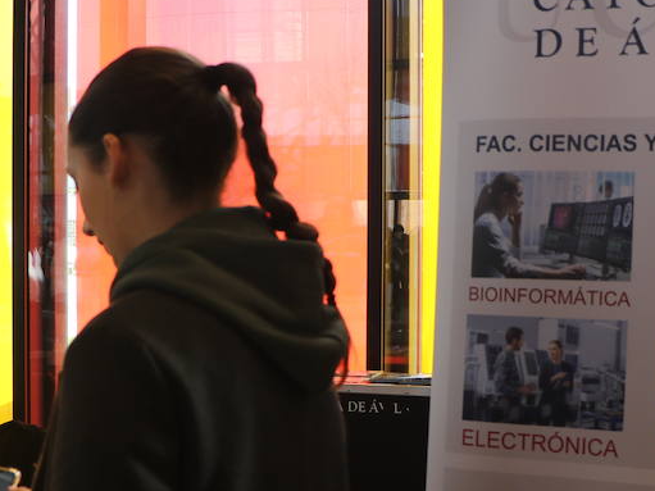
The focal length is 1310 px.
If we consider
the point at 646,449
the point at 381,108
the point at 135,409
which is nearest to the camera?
the point at 135,409

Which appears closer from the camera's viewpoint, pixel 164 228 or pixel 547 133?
pixel 164 228

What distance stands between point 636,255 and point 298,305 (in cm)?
74

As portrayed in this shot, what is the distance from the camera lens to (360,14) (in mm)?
4687

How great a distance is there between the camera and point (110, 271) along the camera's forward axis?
194 inches

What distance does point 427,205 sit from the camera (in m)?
4.56

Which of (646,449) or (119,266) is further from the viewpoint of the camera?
(646,449)

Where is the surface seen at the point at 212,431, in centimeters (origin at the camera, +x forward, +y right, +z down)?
(130, -11, 18)

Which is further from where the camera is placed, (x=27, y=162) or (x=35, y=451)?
(x=27, y=162)

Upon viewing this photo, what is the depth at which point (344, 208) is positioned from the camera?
15.4 ft

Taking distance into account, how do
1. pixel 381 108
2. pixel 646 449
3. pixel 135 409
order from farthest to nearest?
1. pixel 381 108
2. pixel 646 449
3. pixel 135 409

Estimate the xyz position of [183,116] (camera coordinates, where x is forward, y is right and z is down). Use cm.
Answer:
(140, -15, -14)

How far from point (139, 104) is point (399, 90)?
125 inches

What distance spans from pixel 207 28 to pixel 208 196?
3.54m

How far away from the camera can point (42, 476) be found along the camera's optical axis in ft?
4.47

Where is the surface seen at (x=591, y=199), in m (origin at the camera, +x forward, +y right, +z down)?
(2.01, 0.40, -0.07)

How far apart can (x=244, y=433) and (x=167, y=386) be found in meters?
0.11

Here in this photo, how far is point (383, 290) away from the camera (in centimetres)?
455

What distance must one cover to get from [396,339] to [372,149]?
2.16ft

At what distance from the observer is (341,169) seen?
4.72 m

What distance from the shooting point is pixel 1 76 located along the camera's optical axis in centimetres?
511

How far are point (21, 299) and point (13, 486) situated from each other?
318 centimetres

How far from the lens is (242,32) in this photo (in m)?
4.84
